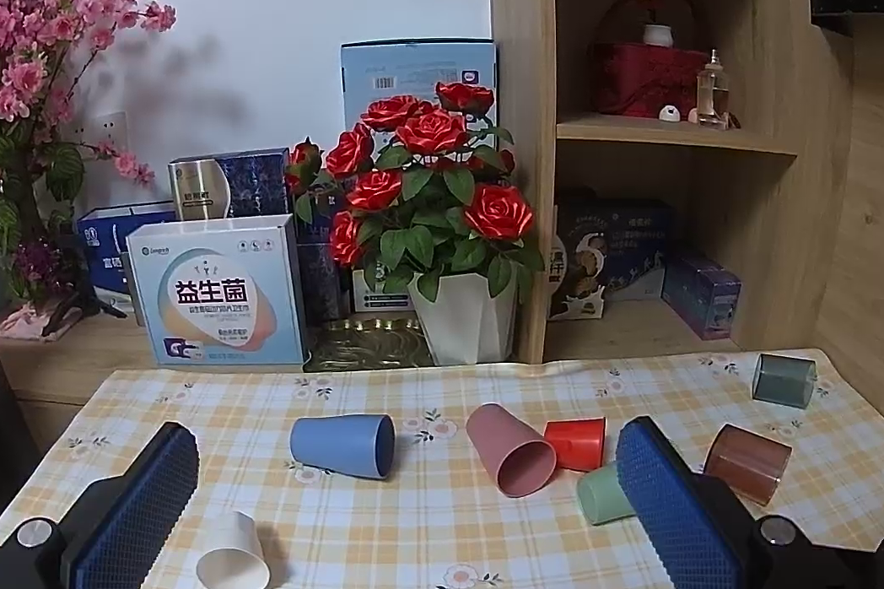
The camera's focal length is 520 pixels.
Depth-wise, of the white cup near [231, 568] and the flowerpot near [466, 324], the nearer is the white cup.
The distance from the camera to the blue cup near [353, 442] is 531 mm.
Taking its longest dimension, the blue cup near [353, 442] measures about 118 mm.
